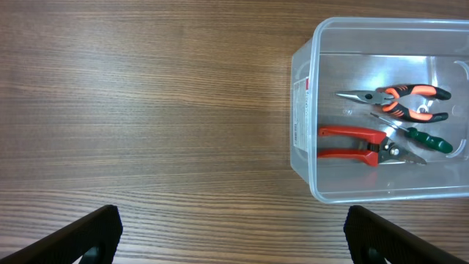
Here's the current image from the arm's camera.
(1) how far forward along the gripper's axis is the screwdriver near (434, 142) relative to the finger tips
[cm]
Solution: 23.2 centimetres
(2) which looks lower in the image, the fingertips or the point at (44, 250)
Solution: the point at (44, 250)
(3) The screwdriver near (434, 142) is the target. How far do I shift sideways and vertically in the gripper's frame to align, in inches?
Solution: right by 11.4 inches / down by 3.6 inches
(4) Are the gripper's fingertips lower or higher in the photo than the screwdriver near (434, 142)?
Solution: lower
